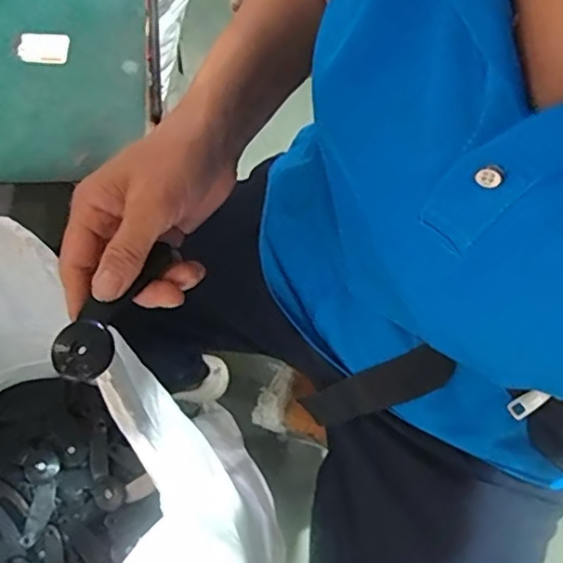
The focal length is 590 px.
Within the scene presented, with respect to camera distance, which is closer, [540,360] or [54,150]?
[540,360]

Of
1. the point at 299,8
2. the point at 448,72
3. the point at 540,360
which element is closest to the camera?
the point at 448,72

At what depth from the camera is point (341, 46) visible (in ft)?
0.899

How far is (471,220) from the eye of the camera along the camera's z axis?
0.816 ft

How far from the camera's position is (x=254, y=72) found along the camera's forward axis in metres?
0.362

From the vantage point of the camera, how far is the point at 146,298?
0.340m

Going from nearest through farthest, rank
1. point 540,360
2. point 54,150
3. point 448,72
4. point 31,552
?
point 448,72
point 540,360
point 54,150
point 31,552

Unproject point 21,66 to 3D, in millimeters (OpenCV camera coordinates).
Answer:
(-228, -188, 520)

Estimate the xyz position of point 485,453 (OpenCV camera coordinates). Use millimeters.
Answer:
(148, 125, 432)

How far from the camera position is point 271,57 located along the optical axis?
37.0cm

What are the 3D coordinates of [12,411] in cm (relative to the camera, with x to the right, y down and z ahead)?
(-28.3, 13.7, 61.6)

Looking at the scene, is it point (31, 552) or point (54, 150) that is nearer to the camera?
point (54, 150)

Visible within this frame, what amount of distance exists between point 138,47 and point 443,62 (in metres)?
0.374

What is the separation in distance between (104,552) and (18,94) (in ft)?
1.381

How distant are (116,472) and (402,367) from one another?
0.325m

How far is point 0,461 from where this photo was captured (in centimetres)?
59.4

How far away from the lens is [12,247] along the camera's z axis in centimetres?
40.4

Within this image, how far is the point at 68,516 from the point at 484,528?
383 mm

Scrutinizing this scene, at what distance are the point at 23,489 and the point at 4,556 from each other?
63mm

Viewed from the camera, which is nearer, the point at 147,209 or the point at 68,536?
the point at 147,209

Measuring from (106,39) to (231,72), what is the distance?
23.8cm

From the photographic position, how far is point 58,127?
0.503m

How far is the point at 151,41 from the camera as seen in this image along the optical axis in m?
0.535
